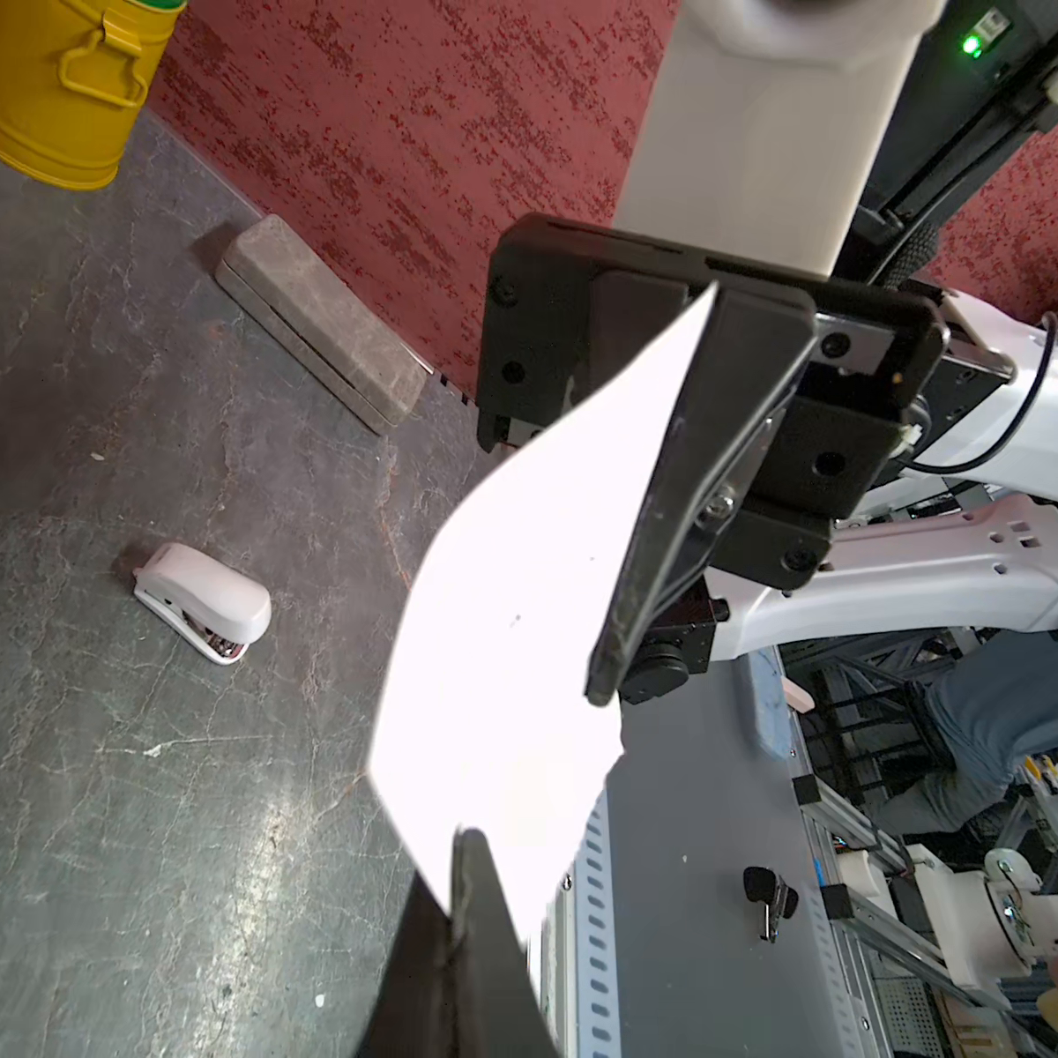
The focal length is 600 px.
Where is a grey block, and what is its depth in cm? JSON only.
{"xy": [270, 273], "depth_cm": 40.7}
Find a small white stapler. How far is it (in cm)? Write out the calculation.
Pixel: (217, 607)
Edge pixels: (155, 552), (255, 639)
Apparent size = sqrt((255 - 155)**2 + (639 - 552)**2) = 133 px
Physical size ~ 6.0 cm
Depth = focal length * physical size / apparent size = 600 * 6.0 / 133 = 27.1 cm
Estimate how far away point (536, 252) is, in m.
0.135
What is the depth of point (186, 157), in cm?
45.0
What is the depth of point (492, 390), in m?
0.163
